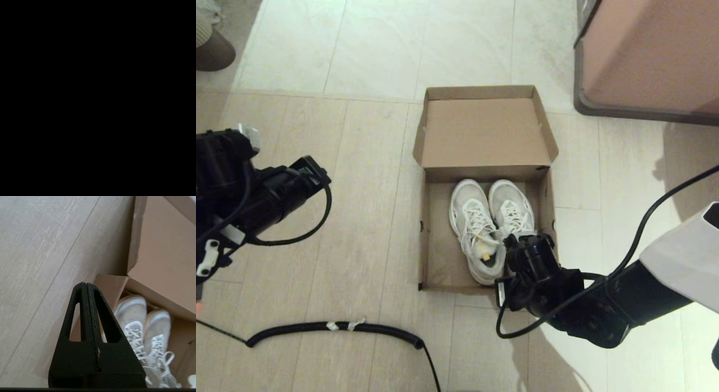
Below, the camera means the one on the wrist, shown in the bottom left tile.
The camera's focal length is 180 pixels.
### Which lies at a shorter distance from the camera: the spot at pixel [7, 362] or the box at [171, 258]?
That's the spot at pixel [7, 362].

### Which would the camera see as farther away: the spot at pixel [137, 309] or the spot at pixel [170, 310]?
Farther: the spot at pixel [170, 310]

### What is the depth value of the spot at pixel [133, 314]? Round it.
Looks like 0.41m.

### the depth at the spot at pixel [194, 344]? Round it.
0.50m, roughly.

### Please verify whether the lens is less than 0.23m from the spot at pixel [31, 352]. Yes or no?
no

